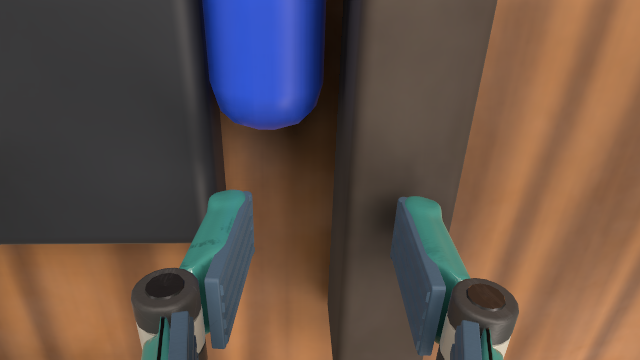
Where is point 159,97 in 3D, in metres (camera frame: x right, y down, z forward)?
(-0.056, -0.029, 0.149)

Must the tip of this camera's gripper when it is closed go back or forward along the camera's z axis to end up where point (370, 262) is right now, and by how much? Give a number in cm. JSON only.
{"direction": "forward", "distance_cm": 2.7}

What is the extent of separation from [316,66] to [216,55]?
0.03 m

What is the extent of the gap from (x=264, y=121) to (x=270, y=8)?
0.125ft

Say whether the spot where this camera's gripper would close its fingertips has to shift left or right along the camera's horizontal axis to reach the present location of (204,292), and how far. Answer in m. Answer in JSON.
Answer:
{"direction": "left", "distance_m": 0.031}

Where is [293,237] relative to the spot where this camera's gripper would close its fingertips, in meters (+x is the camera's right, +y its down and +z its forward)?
(-0.015, 0.009, 0.087)

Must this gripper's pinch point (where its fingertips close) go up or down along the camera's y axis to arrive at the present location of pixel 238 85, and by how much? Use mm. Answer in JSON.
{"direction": "up", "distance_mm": 53}

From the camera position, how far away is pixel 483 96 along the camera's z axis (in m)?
0.19

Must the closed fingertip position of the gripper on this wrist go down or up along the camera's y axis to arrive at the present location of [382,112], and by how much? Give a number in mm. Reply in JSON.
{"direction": "up", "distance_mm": 42}

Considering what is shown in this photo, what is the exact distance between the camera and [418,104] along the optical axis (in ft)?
0.44

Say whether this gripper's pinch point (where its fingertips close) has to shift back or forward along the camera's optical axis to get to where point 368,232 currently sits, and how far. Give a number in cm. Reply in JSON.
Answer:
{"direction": "forward", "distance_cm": 2.1}

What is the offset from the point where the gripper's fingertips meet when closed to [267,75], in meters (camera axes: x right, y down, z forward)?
(-0.018, -0.055, 0.005)

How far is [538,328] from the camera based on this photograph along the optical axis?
0.26m

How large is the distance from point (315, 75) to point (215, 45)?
35 millimetres

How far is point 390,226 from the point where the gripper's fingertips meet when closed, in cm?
3.2

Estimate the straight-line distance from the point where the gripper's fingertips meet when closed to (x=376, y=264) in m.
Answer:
0.04

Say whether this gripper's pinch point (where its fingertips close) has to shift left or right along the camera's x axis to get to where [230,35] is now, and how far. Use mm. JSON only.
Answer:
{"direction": "left", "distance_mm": 29}

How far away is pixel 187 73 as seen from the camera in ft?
0.48

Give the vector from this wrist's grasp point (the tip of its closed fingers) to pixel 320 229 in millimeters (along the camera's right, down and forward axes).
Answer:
(-1, 4, 86)

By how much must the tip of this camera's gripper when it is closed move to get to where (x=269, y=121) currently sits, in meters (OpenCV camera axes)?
(-0.019, -0.042, 0.017)
